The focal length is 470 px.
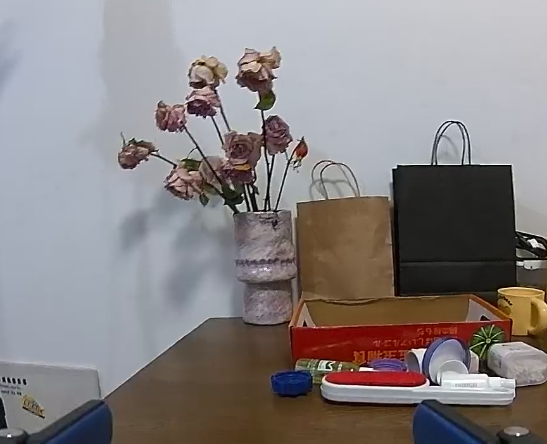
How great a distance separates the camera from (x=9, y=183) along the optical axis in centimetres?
123.5

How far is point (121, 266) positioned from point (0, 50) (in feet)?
2.678

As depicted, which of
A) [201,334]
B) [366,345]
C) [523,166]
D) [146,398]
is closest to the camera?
[146,398]

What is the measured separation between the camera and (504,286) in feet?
2.963

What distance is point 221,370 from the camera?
0.697m

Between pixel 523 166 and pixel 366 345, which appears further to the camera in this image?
pixel 523 166

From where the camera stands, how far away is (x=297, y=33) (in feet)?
3.581

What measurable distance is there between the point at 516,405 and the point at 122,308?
3.219 ft

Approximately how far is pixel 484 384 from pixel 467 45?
0.837 metres

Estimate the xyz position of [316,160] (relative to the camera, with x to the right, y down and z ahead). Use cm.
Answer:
(10.0, -14.4, 108.8)

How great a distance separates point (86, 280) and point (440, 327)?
93.0 cm

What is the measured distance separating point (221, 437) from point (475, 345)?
1.285ft

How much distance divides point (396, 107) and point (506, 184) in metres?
0.309

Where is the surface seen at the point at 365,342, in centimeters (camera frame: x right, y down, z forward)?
(13.4, 17.1, 65.6)

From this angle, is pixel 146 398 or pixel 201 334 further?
pixel 201 334

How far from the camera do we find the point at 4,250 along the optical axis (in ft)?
4.070

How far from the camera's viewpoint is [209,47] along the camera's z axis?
112.8 cm

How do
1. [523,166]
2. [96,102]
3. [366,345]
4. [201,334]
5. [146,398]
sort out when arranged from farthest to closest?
[96,102] > [523,166] > [201,334] > [366,345] > [146,398]

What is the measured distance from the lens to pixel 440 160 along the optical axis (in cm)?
104.0

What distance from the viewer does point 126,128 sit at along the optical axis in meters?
1.167

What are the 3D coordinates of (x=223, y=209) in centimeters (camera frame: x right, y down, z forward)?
(-11.8, -3.0, 112.8)

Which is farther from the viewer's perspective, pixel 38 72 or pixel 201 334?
pixel 38 72

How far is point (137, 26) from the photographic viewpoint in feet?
3.806
